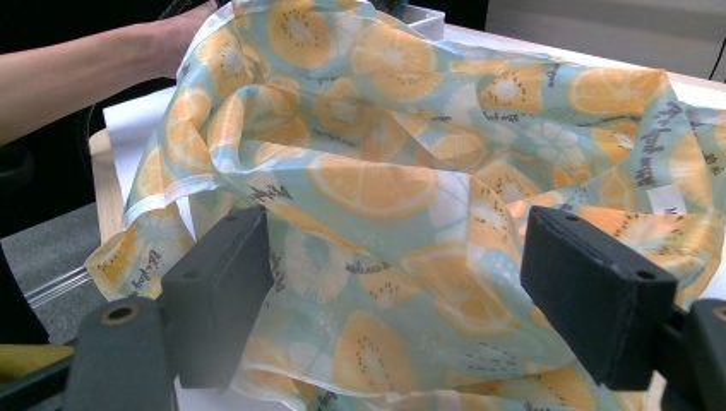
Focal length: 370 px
Q1. Tell me how far into the scene point <220, 242> sits, measured from the camera.
A1. Along the camera's viewing axis, point <220, 242> is 3 in out.

Q2. Give the depth of point <404, 381> relative to the camera.
A2. The z-distance from the camera to point <404, 381> is 6 in.

Q3. Find the real distance, not the image one, between point <689, 348> and point <500, 38>.
A3. The direct distance between point <689, 348> and point <500, 38> works out to 23 in.

Q4. How far are point <220, 242> and point <404, 381> from each other?
A4. A straight line from point <220, 242> to point <404, 381> would be 4 in long.

Q5. As seen in the photo, which lies farther from the camera: point <519, 43> or point <57, 322>?
A5. In this photo, of point <519, 43> and point <57, 322>, the more distant one is point <57, 322>.

Q6. Please compute the straight-line distance between point <57, 322> and point <31, 244>.
A6. Point <57, 322> and point <31, 244> are 20 in apart.

Q7. Depth order question: does point <500, 38> come after point <689, 348> going away from the camera?
A7. yes

Q8. Need depth of point <31, 244> from the camera.
A8. The camera's distance to point <31, 244> comes out to 57 in.

